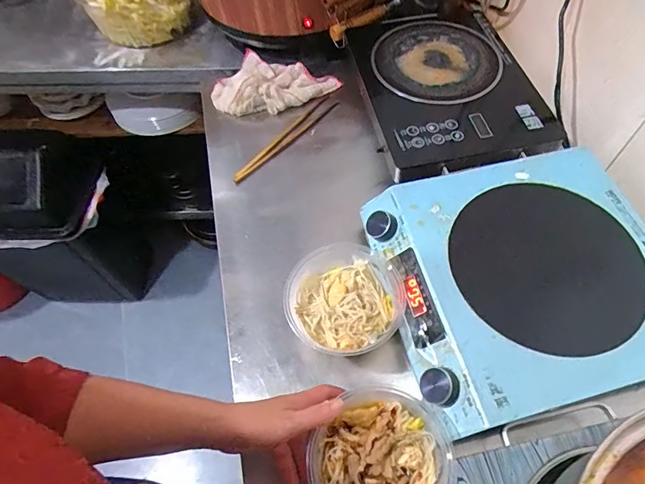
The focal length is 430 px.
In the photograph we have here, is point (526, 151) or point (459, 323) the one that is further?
point (526, 151)

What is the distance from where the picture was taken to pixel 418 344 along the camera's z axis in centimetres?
52.4

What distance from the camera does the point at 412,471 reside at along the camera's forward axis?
1.472ft

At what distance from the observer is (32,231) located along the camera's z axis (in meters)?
1.130

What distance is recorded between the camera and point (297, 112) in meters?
0.800

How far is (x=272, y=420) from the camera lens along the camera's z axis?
427mm

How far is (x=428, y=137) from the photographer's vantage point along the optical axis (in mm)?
676

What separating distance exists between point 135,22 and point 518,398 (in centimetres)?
101.2

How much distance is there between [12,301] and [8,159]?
654 mm

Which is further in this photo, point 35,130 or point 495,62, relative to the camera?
point 35,130

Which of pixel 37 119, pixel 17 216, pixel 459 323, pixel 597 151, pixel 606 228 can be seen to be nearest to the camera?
pixel 459 323

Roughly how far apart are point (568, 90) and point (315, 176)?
46.2 centimetres

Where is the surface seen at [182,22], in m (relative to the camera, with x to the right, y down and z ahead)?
(-0.292, -0.464, 0.939)

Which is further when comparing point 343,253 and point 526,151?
point 526,151

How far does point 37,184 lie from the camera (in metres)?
1.113

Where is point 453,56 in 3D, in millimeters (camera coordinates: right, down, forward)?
(236, -334, 763)

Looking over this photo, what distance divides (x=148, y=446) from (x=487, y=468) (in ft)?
1.088

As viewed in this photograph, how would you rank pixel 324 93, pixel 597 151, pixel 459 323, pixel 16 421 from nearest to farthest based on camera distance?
pixel 16 421 → pixel 459 323 → pixel 597 151 → pixel 324 93

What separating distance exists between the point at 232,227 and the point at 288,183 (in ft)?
0.413

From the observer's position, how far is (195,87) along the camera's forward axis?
987 mm

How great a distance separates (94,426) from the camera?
0.391 metres

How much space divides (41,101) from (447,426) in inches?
50.45

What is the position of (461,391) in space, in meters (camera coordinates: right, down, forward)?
(0.154, 0.166, 0.470)
